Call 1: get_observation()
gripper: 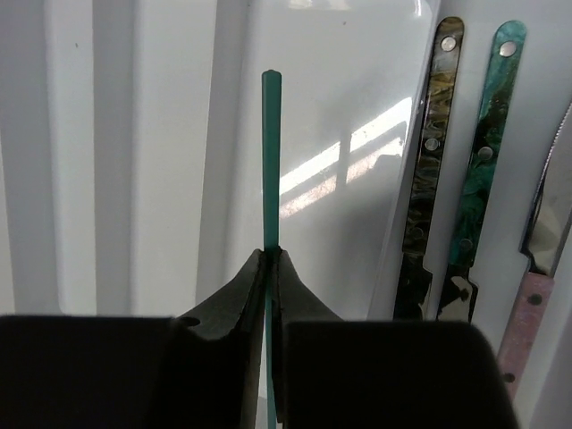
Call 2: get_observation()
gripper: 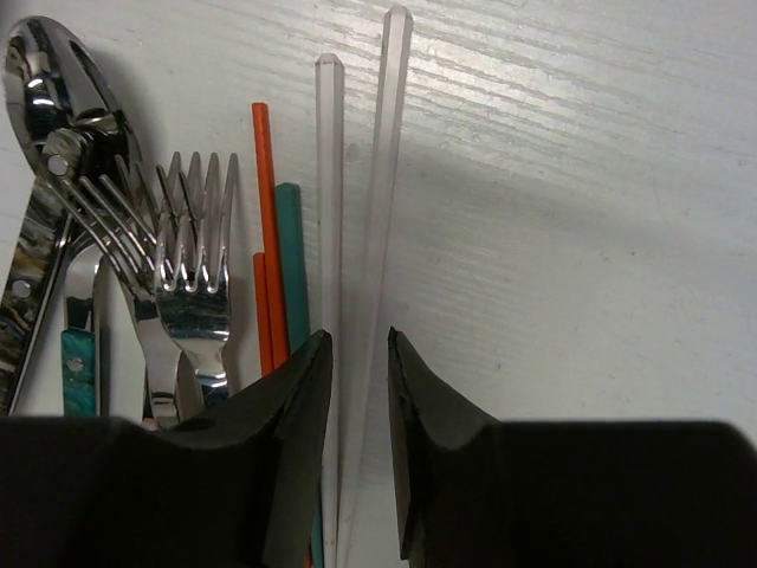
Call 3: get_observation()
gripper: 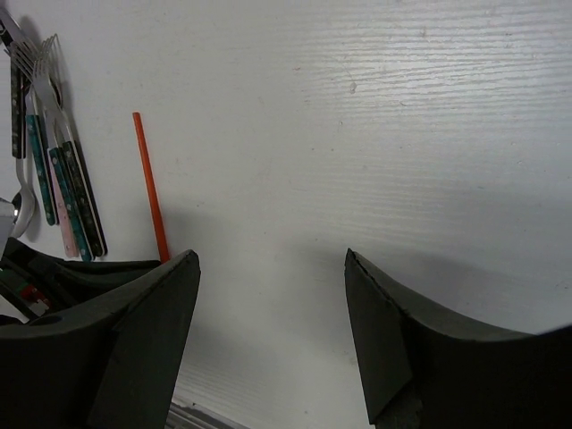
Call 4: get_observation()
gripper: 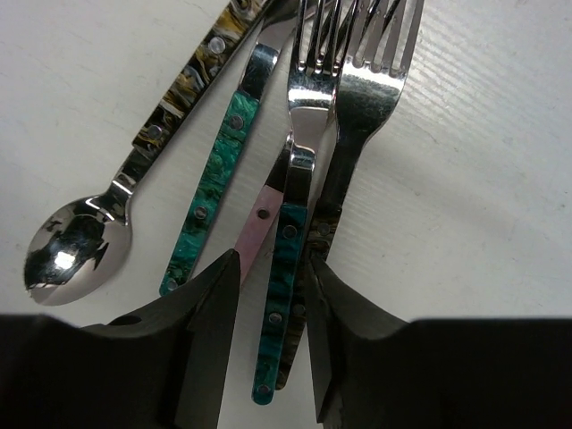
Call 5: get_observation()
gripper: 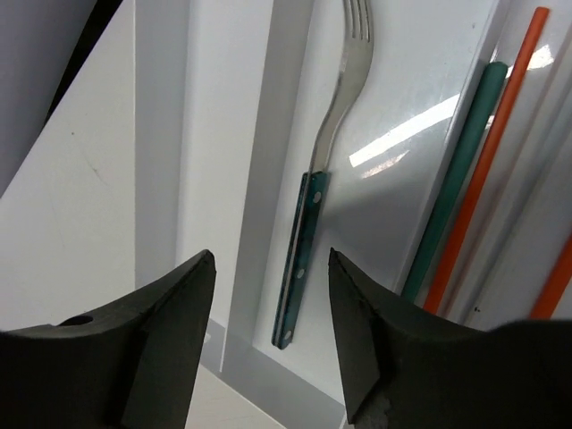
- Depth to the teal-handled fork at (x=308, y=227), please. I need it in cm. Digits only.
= 18.6
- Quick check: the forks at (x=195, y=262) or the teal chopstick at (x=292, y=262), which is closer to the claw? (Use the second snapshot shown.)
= teal chopstick
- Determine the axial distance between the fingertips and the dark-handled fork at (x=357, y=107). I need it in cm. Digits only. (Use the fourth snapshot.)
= 3.9
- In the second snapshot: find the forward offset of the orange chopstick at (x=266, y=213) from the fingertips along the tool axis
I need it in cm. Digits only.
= 3.5
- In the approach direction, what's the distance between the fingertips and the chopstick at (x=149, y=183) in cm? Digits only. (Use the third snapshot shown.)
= 13.5
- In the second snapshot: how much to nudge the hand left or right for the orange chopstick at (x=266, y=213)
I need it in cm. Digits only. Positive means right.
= -3.1
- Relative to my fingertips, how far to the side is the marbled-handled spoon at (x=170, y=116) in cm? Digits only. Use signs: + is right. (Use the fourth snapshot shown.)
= -4.4
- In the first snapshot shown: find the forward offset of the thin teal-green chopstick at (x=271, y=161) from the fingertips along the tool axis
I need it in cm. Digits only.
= 1.4
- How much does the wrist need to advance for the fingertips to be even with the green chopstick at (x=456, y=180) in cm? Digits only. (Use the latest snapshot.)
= 2.3
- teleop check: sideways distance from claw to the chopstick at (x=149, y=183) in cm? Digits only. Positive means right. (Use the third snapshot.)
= -11.4
